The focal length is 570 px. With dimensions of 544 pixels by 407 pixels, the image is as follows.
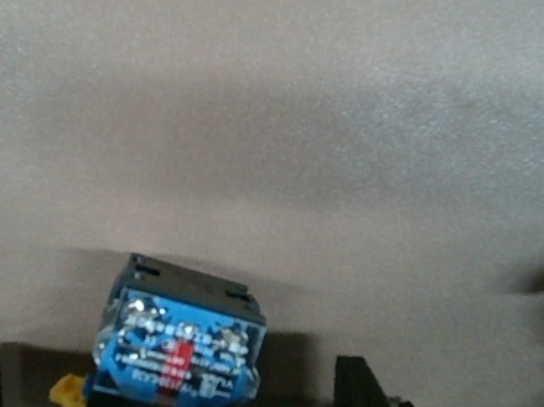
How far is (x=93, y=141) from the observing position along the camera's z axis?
0.454 feet

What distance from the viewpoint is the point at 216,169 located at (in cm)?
14.5

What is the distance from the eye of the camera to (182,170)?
144 millimetres

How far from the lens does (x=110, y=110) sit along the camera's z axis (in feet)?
0.452

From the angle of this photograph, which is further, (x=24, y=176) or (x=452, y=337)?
(x=452, y=337)

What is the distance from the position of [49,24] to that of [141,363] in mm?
83

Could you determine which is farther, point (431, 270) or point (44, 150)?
point (431, 270)

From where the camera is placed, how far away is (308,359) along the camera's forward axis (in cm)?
16.0

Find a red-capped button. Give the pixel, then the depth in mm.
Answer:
(172, 359), 122 mm

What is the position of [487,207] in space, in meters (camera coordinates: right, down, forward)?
(0.057, 0.001, 0.161)

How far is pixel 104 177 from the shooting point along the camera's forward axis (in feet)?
0.461

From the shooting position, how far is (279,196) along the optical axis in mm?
150

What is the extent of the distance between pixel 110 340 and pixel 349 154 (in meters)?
0.076

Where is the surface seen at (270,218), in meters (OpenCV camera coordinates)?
(-0.001, 0.004, 0.150)

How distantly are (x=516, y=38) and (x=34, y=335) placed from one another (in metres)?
0.148

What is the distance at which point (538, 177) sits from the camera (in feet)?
0.531

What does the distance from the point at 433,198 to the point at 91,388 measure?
3.88 inches
